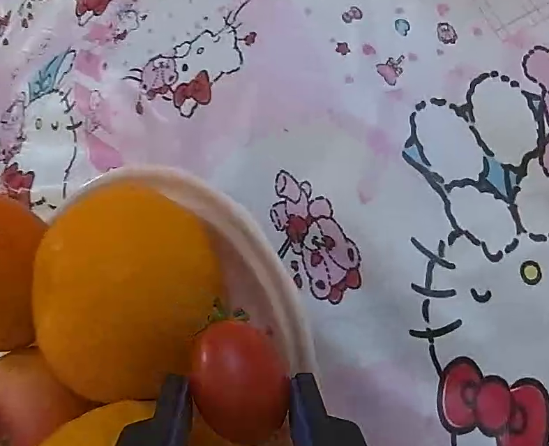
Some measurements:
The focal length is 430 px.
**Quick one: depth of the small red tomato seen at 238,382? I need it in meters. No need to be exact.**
0.11 m.

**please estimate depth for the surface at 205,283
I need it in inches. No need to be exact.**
6 in.

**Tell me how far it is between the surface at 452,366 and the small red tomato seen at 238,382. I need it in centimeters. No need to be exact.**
7 cm.

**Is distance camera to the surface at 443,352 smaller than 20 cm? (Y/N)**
Y.

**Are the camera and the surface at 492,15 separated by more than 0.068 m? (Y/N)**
Y.

